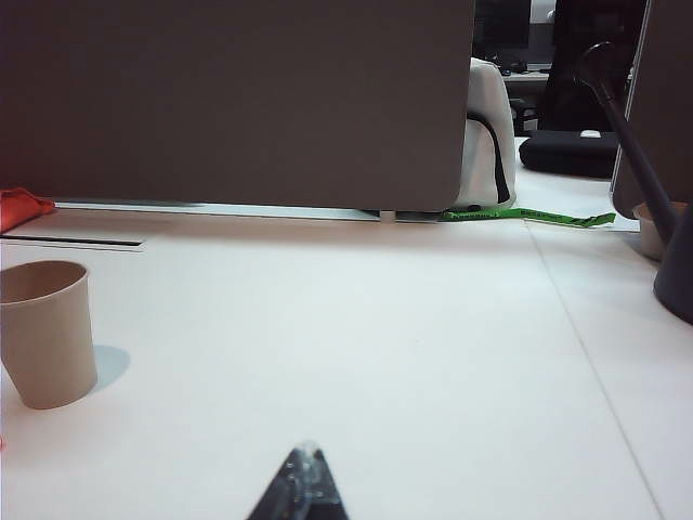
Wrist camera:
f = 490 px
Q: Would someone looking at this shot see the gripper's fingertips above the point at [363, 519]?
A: Yes.
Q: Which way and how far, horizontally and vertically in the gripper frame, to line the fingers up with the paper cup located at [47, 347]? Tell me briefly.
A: Go 208 mm to the left and 150 mm down.
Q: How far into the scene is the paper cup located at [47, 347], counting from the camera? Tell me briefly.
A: About 344 mm.
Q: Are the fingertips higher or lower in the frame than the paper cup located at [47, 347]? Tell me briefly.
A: The fingertips are lower in the frame.
